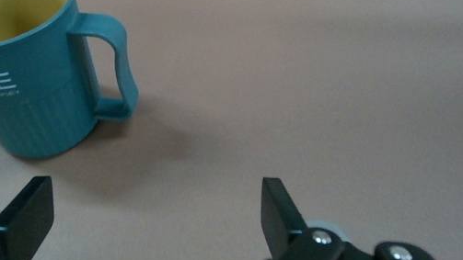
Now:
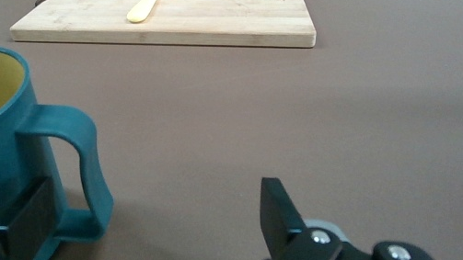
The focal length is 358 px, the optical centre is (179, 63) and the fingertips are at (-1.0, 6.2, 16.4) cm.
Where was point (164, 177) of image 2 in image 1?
[179, 78]
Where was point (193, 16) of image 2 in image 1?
out of view
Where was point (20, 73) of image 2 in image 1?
out of view
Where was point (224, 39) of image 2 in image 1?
out of view
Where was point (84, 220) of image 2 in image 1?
[115, 106]
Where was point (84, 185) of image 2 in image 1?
[117, 75]
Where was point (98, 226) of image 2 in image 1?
[128, 110]
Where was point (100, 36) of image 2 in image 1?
out of view
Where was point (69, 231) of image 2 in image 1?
[104, 112]
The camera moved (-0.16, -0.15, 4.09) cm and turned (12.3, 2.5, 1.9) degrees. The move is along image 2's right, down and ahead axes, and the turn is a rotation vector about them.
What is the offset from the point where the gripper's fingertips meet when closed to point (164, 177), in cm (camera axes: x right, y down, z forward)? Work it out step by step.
In image 1: (179, 78)
Lens distortion: small
With the camera's turn undone = (179, 78) rotated by (-12.3, -2.5, -1.9) degrees = (165, 157)
Disparity in y = 157 - 177 = -20 px
Pixels from centre = 157 - 63 = 94 px
Depth = (focal length * move down - pixels from centre * move ahead) / disparity = (358 * (-0.15) - 94 * 4.09) / (-20) = (-53.7 - 384.46) / (-20) = -438.16 / (-20) = 21.9 cm
Right of the camera = (x - centre x) * depth / focal length = (164 - 179) * 21.9 / 358 = -0.9 cm
Down from the camera = (y - centre y) * depth / focal length = (177 - 63) * 21.9 / 358 = 7.0 cm
From the fingertips = (right, down, depth) - fingertips = (-0.9, 7.0, 21.9) - (-1.0, 6.2, 16.4) = (0.1, 0.8, 5.5) cm
Would closing now pinch that exact spot? no
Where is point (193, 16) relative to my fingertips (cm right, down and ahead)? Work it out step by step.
In image 1: out of view, so can't triangulate
Depth by eye: about 39.3 cm
Right of the camera = (x - centre x) * depth / focal length = (193 - 179) * 39.3 / 358 = 1.5 cm
Down from the camera = (y - centre y) * depth / focal length = (16 - 63) * 39.3 / 358 = -5.2 cm
From the fingertips = (right, down, depth) - fingertips = (1.5, -5.2, 39.3) - (-1.0, 6.2, 16.4) = (2.5, -11.4, 22.9) cm
Would closing now pinch that exact spot? no
